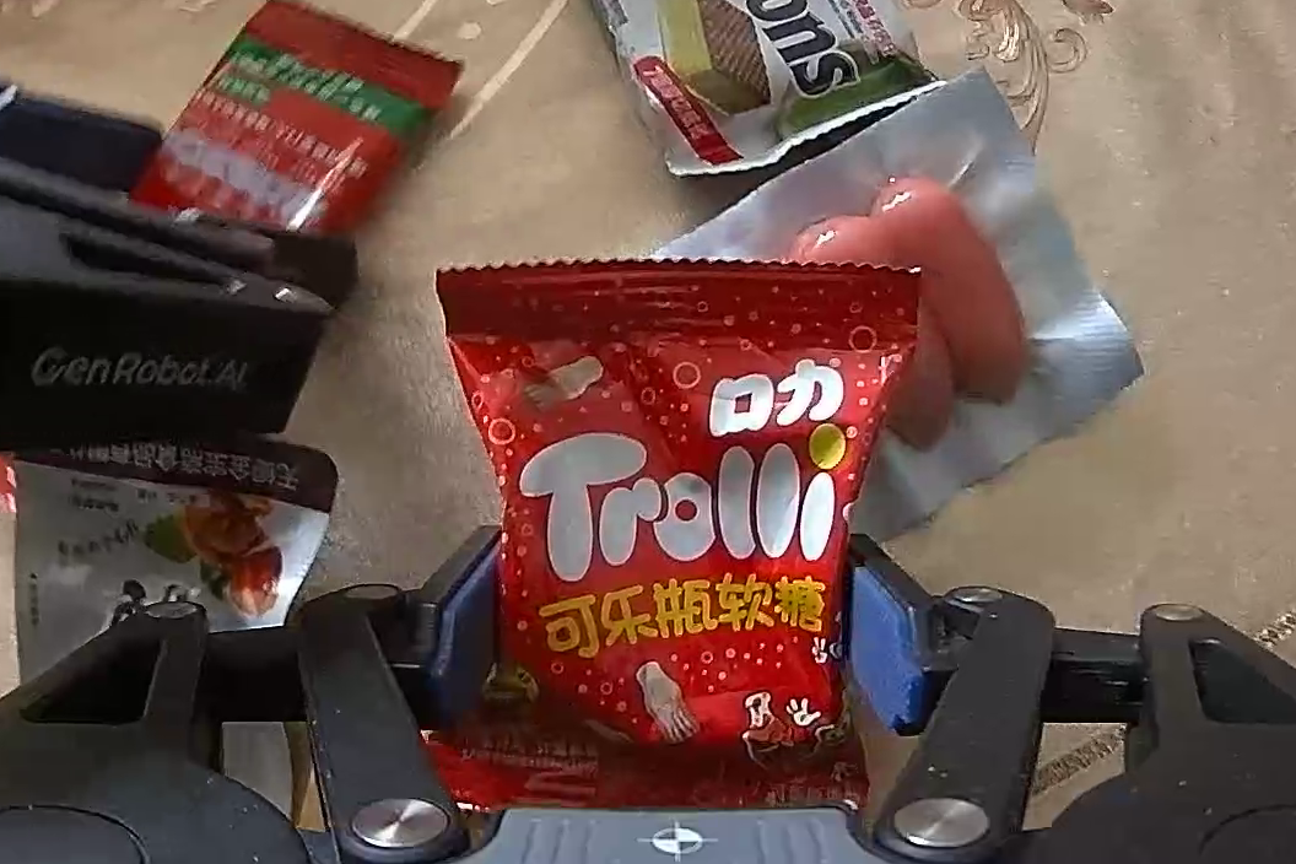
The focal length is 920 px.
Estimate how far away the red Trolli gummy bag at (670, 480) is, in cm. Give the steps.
True size ≈ 6.9 cm
Opposite edges: (661, 744), (679, 262)
Size in pixels = √((679 − 661)² + (744 − 262)²) = 482 px
Distance from the camera = focal length × true size ÷ size in pixels = 920 × 6.9 ÷ 482 = 13.2 cm
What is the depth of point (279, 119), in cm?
17.6
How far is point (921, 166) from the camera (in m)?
0.170
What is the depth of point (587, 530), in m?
0.127
